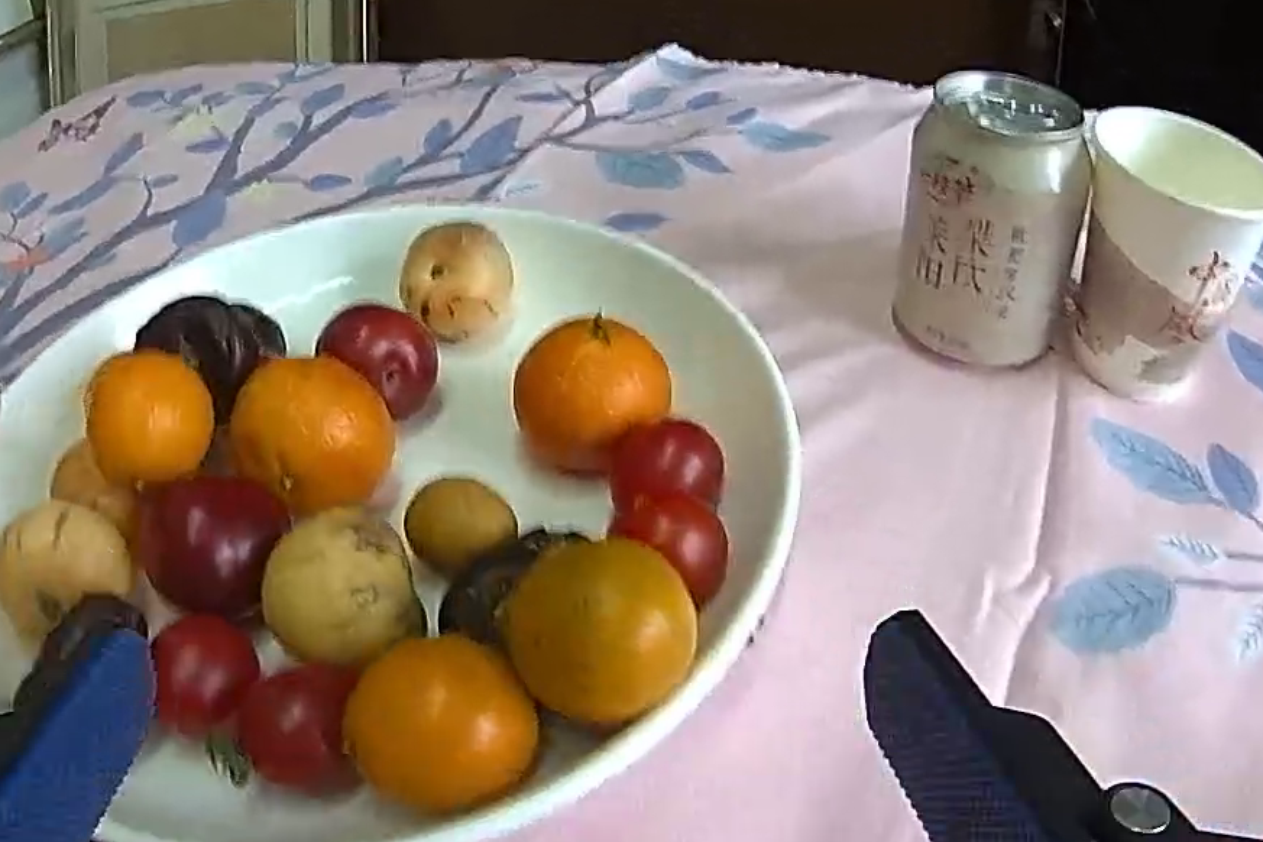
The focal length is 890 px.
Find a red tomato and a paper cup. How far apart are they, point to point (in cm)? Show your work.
Red tomato: at (679, 525), depth: about 20.1 cm
Paper cup: at (1185, 206), depth: about 20.2 cm
Difference across the image: about 17.9 cm
Depth difference = 20.2 - 20.1 = 0.1 cm
Distance = sqrt(difference across the image^2 + depth difference^2) = sqrt(17.9^2 + 0.1^2) = 17.9 cm
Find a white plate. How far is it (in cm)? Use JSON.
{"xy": [181, 813], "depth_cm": 17.6}
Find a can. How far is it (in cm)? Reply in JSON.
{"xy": [1000, 172], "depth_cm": 24.0}
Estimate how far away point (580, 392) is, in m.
0.24
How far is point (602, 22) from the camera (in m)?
1.04
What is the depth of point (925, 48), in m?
0.90
